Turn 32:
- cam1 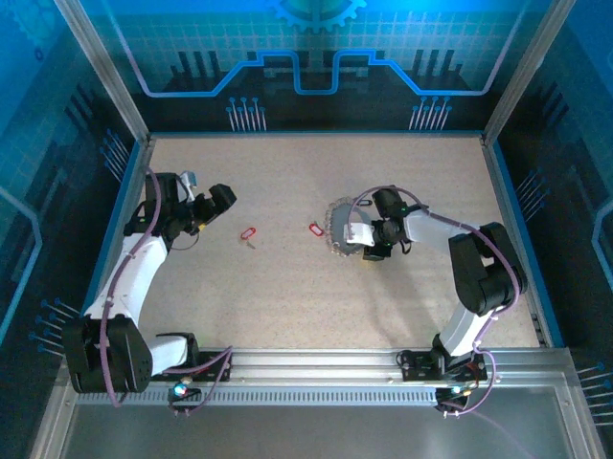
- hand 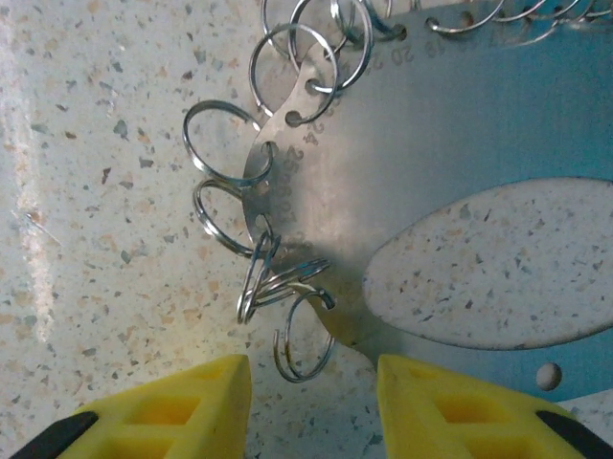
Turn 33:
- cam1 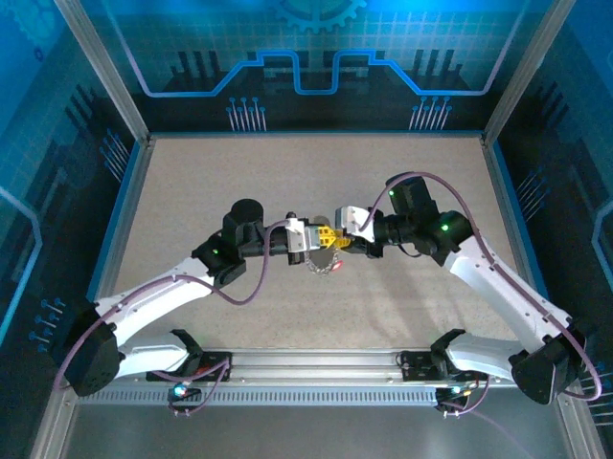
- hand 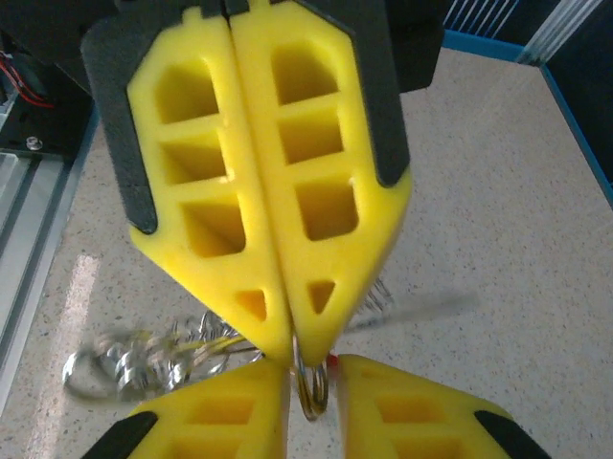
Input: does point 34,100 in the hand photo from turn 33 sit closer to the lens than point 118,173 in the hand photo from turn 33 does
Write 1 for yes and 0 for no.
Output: 0
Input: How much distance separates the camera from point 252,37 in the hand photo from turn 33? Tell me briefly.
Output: It's about 6.3 cm away.
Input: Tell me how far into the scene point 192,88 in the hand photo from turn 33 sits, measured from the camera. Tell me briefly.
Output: Around 6.8 cm.
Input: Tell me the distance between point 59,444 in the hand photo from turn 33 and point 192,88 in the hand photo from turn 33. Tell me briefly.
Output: The distance is about 31.4 cm.
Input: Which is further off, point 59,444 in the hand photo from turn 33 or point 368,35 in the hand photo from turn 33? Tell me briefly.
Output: Point 59,444 in the hand photo from turn 33 is further away.
